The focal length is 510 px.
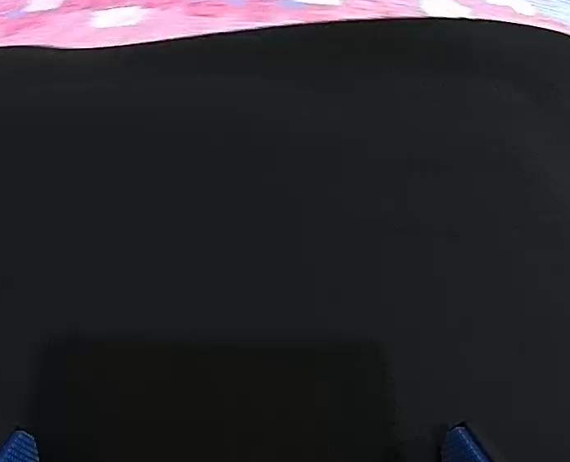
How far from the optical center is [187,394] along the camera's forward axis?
0.395ft

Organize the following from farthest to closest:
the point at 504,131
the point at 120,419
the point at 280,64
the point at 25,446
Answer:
the point at 280,64
the point at 504,131
the point at 120,419
the point at 25,446

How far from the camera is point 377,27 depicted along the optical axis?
7.83 inches

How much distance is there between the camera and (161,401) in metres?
0.119

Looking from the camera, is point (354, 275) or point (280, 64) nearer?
point (354, 275)

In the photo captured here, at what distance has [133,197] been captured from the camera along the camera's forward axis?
152 mm

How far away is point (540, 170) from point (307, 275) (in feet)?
0.305

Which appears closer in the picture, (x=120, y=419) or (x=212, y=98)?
(x=120, y=419)

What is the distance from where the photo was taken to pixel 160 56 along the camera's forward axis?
19.7cm

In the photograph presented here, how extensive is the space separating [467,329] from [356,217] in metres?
0.046

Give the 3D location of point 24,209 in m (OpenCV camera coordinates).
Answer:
(-0.082, -0.008, 0.147)

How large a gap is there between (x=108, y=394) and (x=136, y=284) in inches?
1.30

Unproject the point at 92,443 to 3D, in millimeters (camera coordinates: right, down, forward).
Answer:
(-47, 52, 111)

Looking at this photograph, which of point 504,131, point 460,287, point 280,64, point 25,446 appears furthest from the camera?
point 280,64

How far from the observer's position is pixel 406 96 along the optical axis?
18.0 cm

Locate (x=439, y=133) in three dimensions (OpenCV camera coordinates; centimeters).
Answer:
(5.4, -3.4, 16.9)

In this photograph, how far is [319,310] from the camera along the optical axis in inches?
5.30

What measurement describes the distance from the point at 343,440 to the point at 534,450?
5.1 cm

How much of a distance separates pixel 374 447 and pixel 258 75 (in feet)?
0.450

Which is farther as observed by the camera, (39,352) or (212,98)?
(212,98)

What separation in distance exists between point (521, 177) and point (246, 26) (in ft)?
0.582

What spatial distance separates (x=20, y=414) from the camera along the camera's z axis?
11.4 cm

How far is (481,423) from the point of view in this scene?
115 mm
